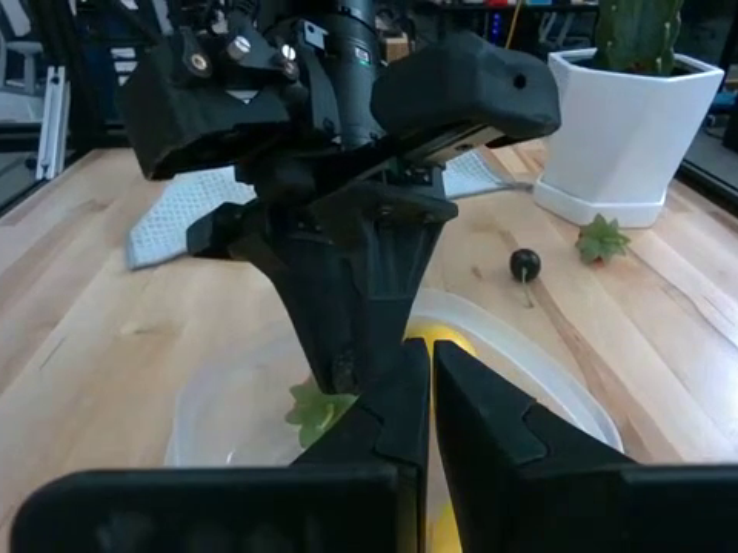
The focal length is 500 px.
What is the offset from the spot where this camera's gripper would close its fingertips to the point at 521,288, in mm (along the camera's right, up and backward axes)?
(101, 9, -271)

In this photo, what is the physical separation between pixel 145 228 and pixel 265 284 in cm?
14.4

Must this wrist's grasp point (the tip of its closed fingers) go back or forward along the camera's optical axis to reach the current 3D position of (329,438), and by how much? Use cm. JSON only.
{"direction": "back", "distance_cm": 4.3}

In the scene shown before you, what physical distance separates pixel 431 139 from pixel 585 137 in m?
0.322

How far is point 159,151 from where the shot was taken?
15.5cm

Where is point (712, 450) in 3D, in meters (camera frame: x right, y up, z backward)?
(0.178, -0.090, -0.248)

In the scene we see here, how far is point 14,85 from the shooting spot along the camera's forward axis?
304.3cm

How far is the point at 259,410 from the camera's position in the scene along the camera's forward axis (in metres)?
0.283

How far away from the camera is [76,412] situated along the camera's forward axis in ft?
0.943

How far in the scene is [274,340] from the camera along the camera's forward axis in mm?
332

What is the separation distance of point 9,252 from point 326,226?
39.4 cm

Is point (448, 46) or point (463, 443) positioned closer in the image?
point (463, 443)

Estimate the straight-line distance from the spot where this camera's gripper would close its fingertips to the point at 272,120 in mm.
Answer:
103

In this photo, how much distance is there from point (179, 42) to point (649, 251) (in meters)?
0.407

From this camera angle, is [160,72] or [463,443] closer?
[463,443]

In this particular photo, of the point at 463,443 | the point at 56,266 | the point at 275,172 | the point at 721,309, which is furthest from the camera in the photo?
the point at 56,266

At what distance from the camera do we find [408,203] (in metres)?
0.186

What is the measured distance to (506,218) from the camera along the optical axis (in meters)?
0.482

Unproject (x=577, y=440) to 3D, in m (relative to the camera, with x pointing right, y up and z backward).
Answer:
(0.026, -0.021, -0.062)

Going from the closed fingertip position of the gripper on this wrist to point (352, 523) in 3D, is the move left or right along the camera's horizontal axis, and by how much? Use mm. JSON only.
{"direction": "left", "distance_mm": 17}

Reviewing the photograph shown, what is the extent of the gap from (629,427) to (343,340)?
17.3 cm

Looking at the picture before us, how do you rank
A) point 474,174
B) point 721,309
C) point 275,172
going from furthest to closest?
point 474,174 > point 721,309 > point 275,172

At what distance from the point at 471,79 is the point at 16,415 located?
29.9 cm

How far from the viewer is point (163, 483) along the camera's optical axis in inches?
1.42

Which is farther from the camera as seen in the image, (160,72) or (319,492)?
(160,72)

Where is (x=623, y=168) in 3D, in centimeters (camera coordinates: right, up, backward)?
(22.3, 9.5, -42.6)

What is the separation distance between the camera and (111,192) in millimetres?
562
